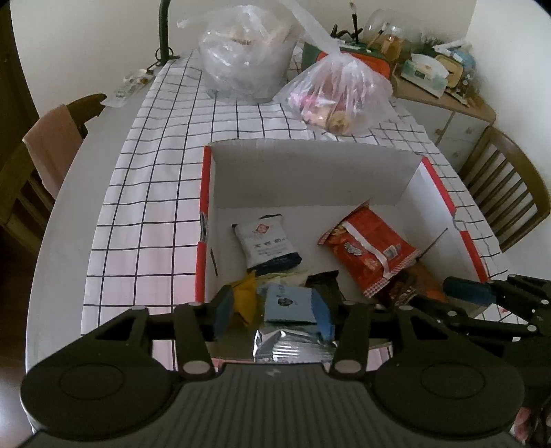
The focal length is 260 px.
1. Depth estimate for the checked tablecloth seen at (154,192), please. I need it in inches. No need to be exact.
14
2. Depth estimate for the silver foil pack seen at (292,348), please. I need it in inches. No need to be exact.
5
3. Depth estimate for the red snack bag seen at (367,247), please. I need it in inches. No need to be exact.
11
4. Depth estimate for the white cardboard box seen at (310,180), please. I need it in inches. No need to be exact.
12
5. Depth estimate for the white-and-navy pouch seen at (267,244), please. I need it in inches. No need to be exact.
12
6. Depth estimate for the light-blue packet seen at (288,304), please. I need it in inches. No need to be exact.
8
